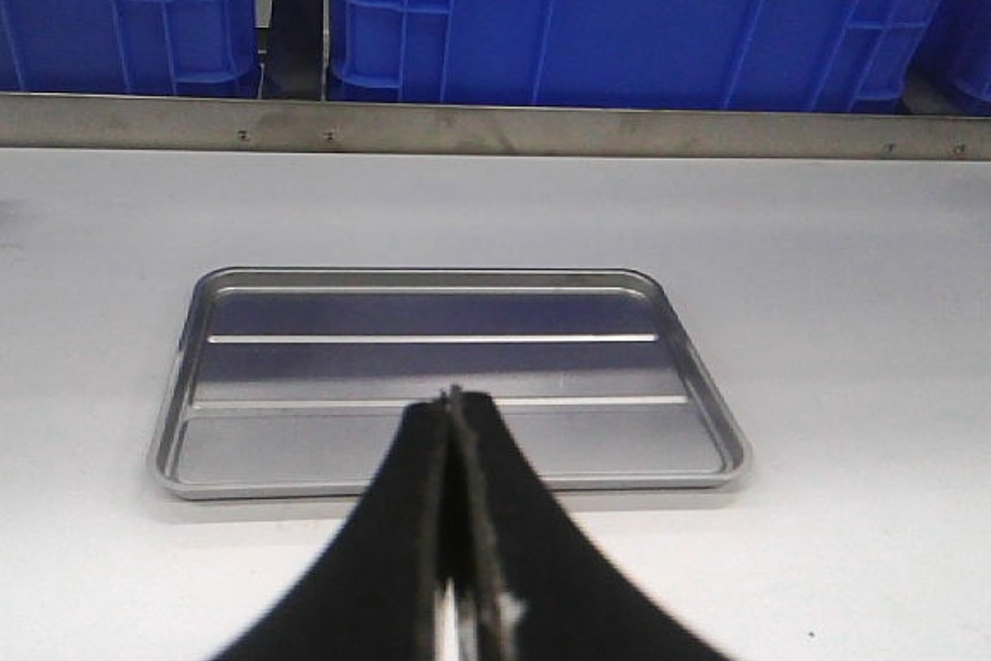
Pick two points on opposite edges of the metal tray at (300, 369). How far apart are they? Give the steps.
Real size ≈ 24.2 cm
Opposite edges: (171, 383), (713, 383)
Size in the image = 713 - 171 = 542 px
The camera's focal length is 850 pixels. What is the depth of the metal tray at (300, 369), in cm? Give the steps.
Distance from the camera = focal length * real size / size in the image = 850 * 24.2 / 542 = 38.0 cm
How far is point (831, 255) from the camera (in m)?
0.512
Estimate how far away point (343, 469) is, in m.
0.335
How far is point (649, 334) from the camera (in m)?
0.425
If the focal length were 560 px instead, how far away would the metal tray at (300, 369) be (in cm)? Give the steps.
Distance from the camera = focal length * real size / size in the image = 560 * 24.2 / 542 = 25.0 cm
